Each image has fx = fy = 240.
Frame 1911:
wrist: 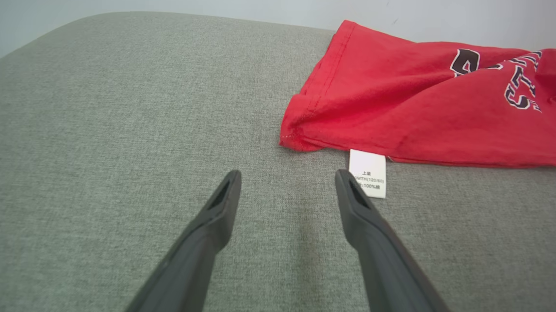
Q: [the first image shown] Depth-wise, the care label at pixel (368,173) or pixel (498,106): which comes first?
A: the care label at pixel (368,173)
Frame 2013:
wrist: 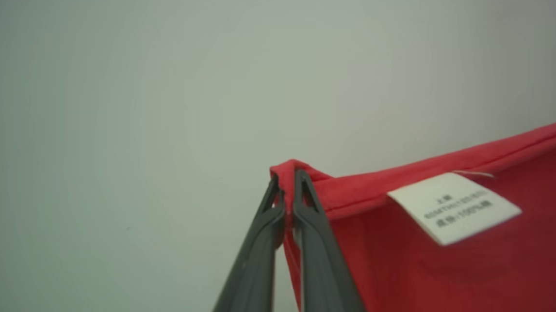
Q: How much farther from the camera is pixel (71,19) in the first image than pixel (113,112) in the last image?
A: 5.9 inches
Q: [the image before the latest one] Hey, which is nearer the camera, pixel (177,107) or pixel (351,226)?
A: pixel (351,226)
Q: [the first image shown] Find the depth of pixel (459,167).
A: 7.1 inches
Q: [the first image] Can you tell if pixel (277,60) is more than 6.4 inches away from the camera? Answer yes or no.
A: yes
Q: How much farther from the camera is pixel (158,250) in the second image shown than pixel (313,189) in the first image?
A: 9.5 inches
